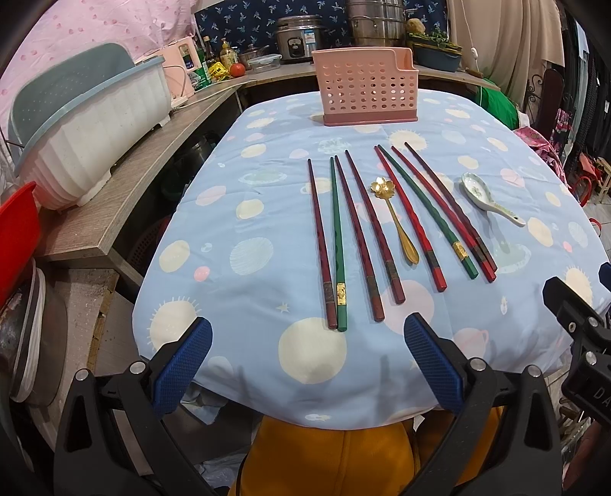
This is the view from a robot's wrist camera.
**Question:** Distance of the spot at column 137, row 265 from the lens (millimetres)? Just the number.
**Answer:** 547

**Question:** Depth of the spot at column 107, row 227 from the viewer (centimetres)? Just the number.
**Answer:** 21.0

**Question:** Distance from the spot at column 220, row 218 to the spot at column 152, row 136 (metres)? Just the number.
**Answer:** 0.350

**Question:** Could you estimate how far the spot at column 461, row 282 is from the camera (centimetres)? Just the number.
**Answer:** 17.4

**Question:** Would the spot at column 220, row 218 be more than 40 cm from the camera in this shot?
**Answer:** No

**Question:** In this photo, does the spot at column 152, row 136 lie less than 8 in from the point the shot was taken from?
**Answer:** No

